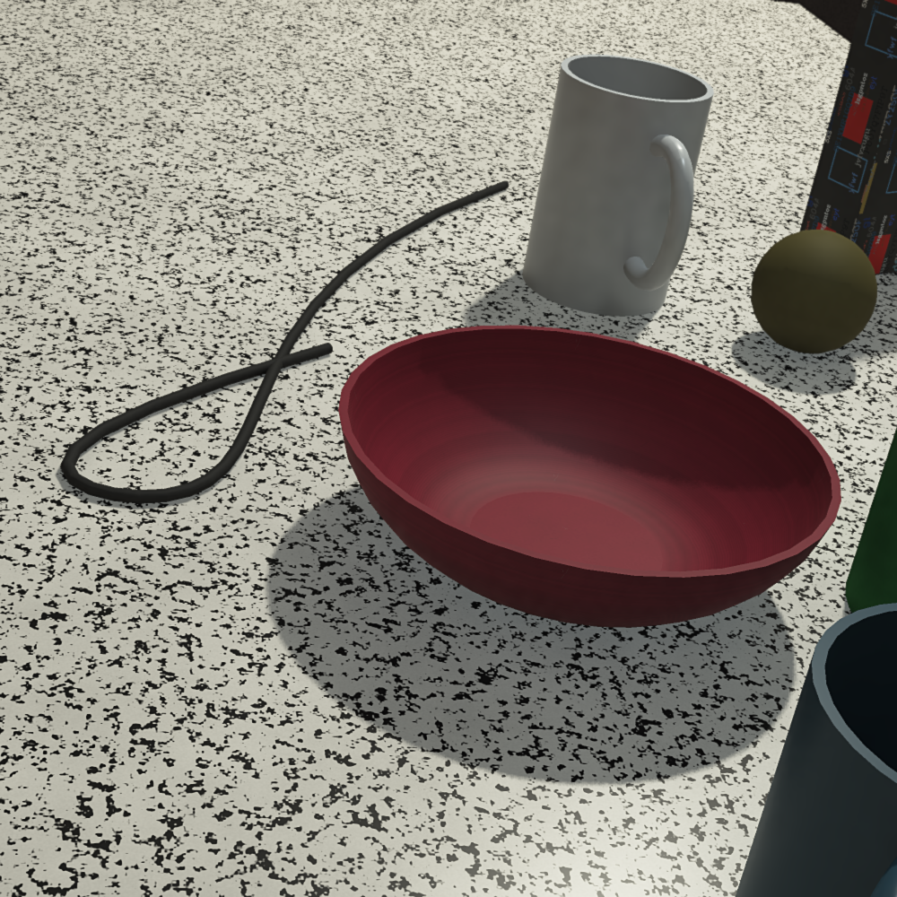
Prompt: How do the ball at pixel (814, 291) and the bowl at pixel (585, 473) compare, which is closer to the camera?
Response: I'd say the bowl.

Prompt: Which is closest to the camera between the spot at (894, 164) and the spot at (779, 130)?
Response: That's the spot at (894, 164).

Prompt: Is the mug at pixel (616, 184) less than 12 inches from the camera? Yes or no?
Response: no

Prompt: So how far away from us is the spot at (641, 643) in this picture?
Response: That's 19.8 inches.

